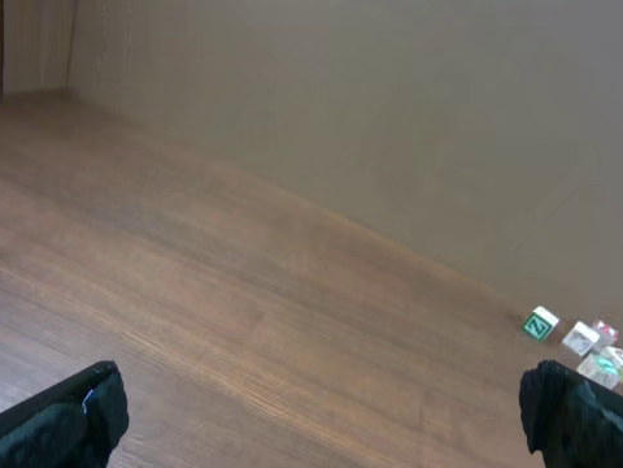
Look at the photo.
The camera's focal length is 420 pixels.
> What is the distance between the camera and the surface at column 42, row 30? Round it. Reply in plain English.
The distance between the lens and the surface at column 42, row 30 is 0.61 metres.
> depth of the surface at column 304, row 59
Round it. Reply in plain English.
The camera is separated from the surface at column 304, row 59 by 0.57 metres.
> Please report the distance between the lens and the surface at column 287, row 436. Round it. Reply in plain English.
The surface at column 287, row 436 appears at a camera distance of 0.29 metres.
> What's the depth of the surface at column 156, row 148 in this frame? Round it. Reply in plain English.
The surface at column 156, row 148 has a depth from the camera of 0.61 metres.
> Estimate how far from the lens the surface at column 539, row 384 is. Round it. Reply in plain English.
The distance between the lens and the surface at column 539, row 384 is 0.09 metres.
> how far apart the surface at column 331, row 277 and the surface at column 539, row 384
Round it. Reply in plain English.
distance from the surface at column 331, row 277 to the surface at column 539, row 384 is roughly 0.40 metres
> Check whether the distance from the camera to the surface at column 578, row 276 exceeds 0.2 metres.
yes
